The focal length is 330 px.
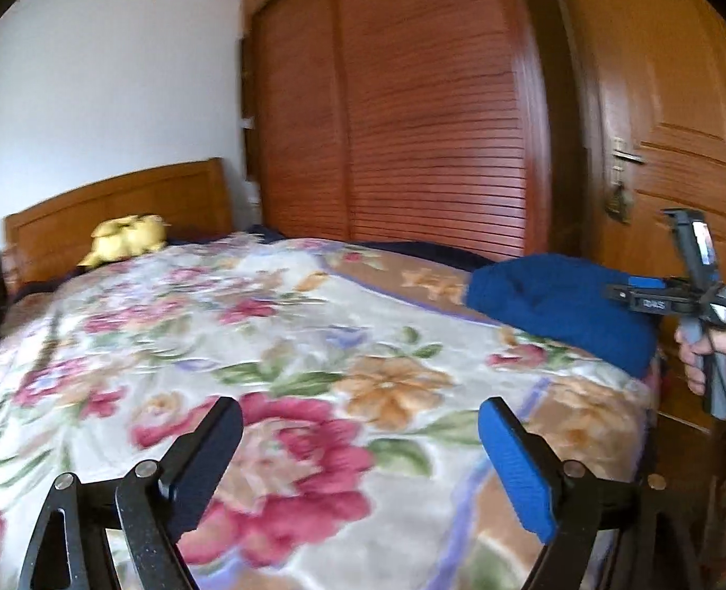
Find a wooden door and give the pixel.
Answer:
(686, 145)

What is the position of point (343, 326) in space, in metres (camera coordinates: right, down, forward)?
(-0.036, 0.057, 0.594)

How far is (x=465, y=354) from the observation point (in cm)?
47.0

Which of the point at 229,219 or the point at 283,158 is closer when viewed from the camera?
the point at 283,158

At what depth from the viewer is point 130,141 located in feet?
4.404

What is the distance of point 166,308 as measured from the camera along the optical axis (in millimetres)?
771

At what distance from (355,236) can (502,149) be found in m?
0.623

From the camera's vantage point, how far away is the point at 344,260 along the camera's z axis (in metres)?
0.816

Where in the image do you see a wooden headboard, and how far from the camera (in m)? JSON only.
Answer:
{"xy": [119, 208], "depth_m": 1.343}

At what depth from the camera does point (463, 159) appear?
0.749 metres

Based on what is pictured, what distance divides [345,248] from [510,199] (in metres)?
0.437

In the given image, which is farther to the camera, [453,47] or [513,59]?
[453,47]

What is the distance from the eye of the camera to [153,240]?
4.281ft

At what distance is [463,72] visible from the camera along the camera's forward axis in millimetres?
649

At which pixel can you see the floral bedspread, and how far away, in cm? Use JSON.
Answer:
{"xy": [261, 358], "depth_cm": 50.6}

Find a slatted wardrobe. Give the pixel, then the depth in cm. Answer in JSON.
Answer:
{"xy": [421, 118], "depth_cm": 79.7}

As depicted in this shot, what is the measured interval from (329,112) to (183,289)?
0.802 metres

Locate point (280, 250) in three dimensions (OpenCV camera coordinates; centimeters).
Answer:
(-25.5, -14.0, 99.3)

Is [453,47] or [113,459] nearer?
[113,459]

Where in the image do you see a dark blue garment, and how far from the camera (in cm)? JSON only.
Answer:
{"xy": [558, 305], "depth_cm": 46.0}

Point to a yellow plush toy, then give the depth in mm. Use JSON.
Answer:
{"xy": [123, 236], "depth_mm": 1208}

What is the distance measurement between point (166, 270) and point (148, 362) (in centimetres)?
80.9

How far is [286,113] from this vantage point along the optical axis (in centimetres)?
128.7
